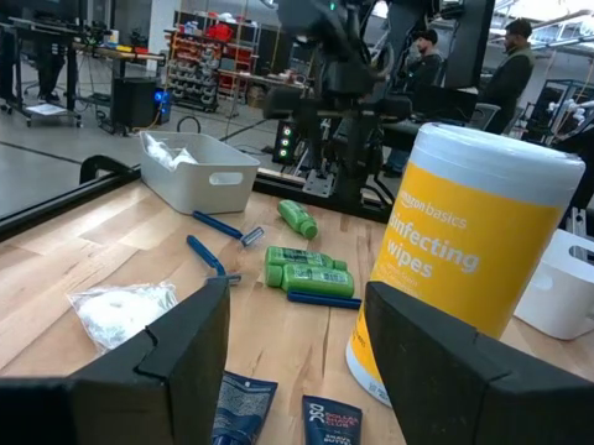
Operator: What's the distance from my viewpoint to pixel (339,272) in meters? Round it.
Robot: 0.40 metres
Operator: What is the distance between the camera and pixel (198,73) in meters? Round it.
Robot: 3.49 metres
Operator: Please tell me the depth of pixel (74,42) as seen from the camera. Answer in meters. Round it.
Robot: 3.00 metres
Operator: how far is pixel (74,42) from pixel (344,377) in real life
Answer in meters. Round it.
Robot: 3.58 metres
